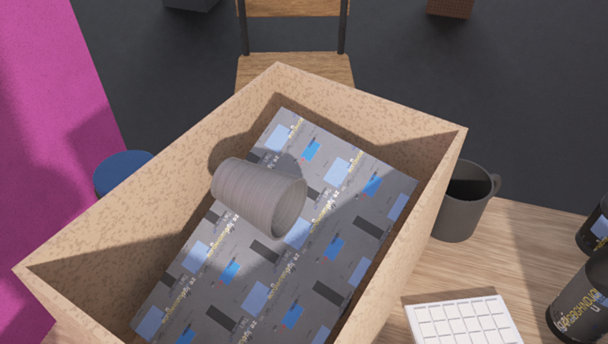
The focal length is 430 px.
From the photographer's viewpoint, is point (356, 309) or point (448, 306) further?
point (448, 306)

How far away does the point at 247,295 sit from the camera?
459 millimetres

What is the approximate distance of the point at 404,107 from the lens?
1.668 ft

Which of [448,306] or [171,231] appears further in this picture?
[448,306]

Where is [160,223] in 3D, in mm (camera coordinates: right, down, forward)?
(-162, 58, 486)

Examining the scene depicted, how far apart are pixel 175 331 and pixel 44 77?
1.573 feet

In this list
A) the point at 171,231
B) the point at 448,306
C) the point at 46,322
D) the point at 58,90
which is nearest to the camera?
the point at 171,231

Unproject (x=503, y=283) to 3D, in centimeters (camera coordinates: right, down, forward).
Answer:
(27.4, 15.3, 59.3)

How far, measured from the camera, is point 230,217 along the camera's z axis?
0.487m

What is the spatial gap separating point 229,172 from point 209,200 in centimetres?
12.3

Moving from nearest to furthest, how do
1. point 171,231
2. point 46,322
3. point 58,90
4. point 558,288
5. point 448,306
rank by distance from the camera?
point 171,231 → point 448,306 → point 558,288 → point 58,90 → point 46,322

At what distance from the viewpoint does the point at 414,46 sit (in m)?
2.700

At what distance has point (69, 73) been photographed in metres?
0.733

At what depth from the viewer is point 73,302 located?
0.418 meters

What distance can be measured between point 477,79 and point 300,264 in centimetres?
229.5

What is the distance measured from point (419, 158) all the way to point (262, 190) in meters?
0.221

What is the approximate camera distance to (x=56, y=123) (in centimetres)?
72.7

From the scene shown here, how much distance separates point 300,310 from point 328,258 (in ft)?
0.202

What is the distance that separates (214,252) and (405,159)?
10.35 inches

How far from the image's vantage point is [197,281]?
46.9 centimetres

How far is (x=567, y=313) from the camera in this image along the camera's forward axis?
512 mm

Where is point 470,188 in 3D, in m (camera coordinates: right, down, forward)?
(0.253, 0.026, 0.655)
